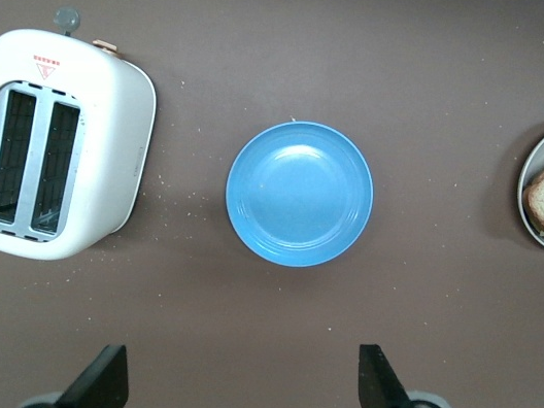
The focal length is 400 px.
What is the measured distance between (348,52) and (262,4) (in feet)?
0.425

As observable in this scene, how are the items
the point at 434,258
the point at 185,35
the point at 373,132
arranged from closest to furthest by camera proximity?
the point at 185,35, the point at 373,132, the point at 434,258

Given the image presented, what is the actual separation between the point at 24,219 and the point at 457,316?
594 mm

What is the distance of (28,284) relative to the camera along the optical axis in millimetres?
562

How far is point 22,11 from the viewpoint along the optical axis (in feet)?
1.642

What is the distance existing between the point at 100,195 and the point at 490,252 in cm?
54.4

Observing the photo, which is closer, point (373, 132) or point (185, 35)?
point (185, 35)

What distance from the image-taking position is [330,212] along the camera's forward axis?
1.837 feet

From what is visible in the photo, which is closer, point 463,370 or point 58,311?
point 58,311

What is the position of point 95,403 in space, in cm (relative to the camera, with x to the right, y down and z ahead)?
(-5.5, 6.2, 12.3)

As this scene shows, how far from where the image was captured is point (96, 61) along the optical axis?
370 mm

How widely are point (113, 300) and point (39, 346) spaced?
0.133 m

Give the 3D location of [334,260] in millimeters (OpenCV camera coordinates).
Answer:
(90, 82, 583)

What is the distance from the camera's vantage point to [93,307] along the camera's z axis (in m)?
0.573

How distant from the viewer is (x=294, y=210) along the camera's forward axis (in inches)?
21.99

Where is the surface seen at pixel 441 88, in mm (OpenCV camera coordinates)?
(234, -160, 550)

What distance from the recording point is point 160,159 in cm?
54.3

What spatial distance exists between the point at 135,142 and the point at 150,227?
138 mm

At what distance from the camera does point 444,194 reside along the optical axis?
1.892 feet

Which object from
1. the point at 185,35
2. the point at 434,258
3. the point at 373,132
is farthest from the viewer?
the point at 434,258

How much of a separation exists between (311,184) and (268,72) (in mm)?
162

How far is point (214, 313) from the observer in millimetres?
586

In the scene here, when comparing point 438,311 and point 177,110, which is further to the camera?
point 438,311
